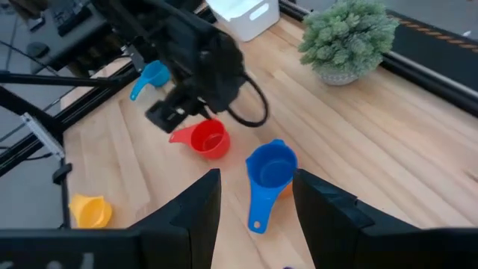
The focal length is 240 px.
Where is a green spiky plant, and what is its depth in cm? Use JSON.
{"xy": [349, 32], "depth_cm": 39.2}
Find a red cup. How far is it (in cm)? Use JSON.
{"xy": [205, 135], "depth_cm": 51.0}
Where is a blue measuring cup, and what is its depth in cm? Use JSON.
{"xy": [271, 164], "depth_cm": 42.9}
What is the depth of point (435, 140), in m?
0.371
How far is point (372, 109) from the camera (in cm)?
43.3
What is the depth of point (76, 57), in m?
0.969
